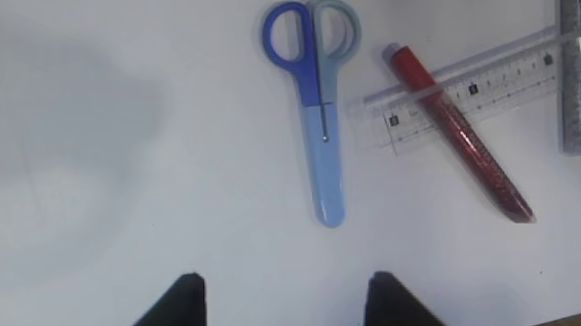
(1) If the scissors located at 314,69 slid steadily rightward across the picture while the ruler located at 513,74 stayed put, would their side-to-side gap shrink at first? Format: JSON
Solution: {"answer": "yes"}
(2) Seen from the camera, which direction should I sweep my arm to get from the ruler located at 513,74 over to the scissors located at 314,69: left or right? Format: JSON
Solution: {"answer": "left"}
